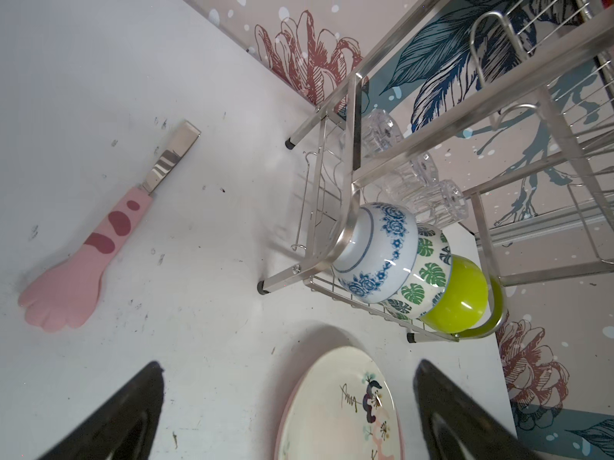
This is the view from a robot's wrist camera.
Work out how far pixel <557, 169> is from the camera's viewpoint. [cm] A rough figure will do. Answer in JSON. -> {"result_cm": 65}
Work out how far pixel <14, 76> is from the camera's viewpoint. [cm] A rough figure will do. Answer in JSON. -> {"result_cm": 22}
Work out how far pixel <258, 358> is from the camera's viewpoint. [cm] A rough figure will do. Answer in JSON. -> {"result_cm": 29}
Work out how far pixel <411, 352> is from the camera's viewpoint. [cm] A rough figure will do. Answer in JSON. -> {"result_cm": 47}
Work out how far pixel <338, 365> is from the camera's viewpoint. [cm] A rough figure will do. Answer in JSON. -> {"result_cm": 33}
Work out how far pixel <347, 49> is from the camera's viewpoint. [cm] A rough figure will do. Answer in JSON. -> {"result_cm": 46}
